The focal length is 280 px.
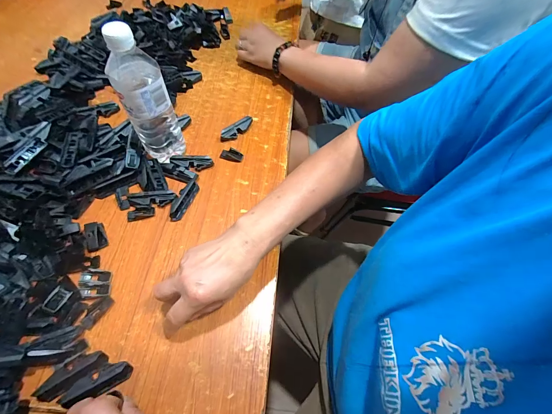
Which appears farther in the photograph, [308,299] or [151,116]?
[308,299]

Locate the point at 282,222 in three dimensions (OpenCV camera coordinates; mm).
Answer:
(8, 19, 337)

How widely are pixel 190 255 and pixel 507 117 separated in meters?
0.32

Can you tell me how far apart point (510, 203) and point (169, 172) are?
44.8cm

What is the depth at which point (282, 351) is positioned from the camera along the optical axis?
0.94 metres

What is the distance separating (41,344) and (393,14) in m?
0.73

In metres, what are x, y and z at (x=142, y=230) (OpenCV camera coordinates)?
(-0.205, 0.037, 0.428)

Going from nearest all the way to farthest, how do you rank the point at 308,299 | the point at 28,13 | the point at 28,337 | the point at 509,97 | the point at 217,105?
the point at 509,97 < the point at 28,337 < the point at 308,299 < the point at 217,105 < the point at 28,13

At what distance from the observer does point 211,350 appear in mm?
346

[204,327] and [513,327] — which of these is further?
[204,327]

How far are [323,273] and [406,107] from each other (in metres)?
0.30

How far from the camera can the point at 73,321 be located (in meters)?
0.35

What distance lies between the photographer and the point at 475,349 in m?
0.18

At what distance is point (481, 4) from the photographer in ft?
1.13

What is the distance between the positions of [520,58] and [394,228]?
16.9 centimetres

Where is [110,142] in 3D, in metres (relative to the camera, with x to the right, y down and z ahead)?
(-0.284, -0.111, 0.479)

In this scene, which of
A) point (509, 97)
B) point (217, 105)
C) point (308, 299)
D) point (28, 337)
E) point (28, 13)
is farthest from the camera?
point (28, 13)

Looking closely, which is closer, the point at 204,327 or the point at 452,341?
the point at 452,341

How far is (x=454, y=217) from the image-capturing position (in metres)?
0.22

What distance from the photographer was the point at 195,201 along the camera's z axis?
0.46 metres

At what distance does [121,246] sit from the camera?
414 millimetres

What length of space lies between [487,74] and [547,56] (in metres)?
0.04

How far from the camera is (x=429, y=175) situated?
27.7 centimetres
